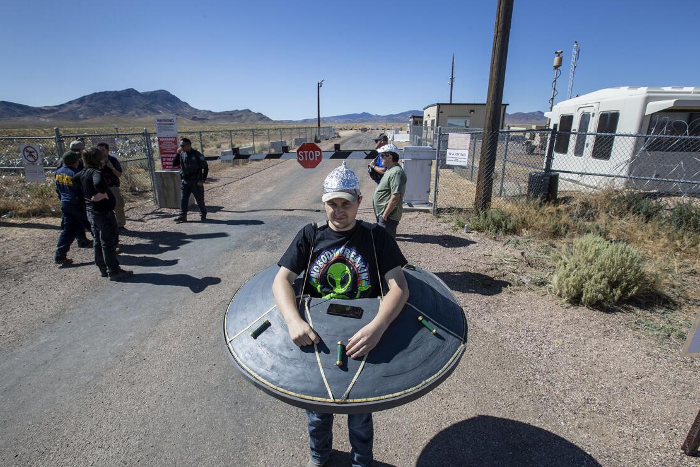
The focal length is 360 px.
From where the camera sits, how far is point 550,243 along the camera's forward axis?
7001 mm

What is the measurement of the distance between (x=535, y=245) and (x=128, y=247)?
7898 millimetres

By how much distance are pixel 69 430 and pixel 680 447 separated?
15.3ft

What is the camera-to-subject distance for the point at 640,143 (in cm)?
1000

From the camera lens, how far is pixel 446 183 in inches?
547

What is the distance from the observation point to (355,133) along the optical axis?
7178 centimetres

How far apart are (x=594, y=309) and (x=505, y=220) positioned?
3.39 metres

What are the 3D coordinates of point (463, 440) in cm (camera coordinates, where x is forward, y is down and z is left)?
(280, 160, -87)

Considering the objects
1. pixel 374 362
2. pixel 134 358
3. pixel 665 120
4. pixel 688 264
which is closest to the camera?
pixel 374 362

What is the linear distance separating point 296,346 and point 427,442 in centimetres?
166

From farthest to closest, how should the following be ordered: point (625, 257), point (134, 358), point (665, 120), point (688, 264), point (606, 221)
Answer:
point (665, 120), point (606, 221), point (688, 264), point (625, 257), point (134, 358)

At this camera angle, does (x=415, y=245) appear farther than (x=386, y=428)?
Yes

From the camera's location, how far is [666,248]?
6433 mm

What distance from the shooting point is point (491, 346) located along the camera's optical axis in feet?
13.0

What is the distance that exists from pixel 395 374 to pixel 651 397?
114 inches

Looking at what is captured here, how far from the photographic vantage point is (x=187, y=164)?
846cm

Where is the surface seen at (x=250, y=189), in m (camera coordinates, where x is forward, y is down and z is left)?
(13.25, -1.63, 3.66)

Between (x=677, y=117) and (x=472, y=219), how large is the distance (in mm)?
7214

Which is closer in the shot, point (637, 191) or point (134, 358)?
point (134, 358)

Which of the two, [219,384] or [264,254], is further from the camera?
[264,254]

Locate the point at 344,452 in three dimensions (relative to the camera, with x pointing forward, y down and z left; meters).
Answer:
(2.70, 1.64, 0.04)

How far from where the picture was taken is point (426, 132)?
88.5ft

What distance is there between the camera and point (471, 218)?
26.7 ft
